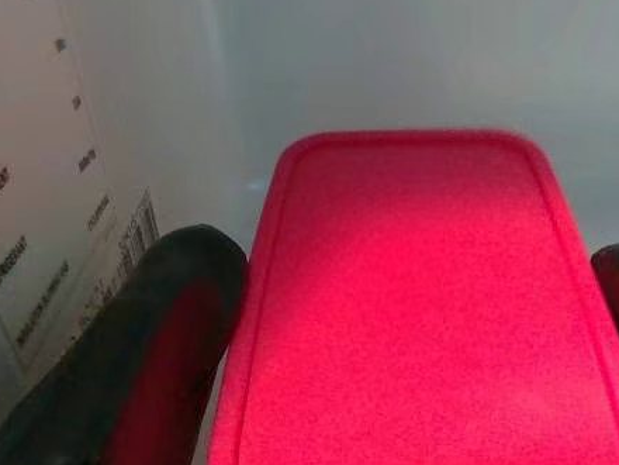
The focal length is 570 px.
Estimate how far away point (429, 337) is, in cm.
8.0
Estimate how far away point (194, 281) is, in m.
0.08
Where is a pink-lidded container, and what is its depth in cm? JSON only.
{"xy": [429, 388], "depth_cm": 7.4}
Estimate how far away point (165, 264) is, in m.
0.08
